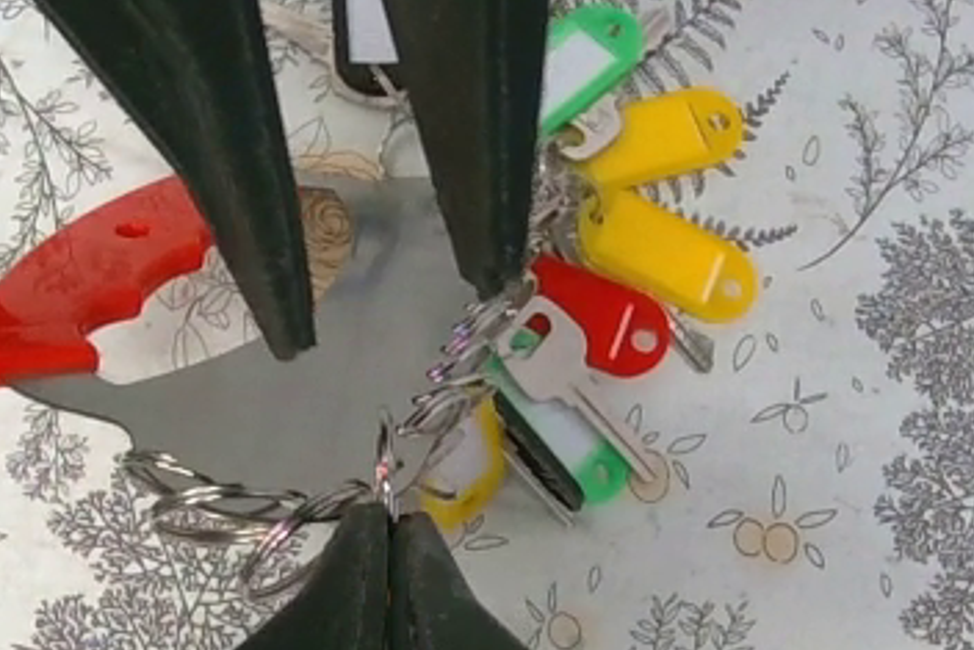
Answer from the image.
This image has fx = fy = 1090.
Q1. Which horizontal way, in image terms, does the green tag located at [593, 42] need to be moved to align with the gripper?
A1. left

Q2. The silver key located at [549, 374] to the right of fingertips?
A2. yes

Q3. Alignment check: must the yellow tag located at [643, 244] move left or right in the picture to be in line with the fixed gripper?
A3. left

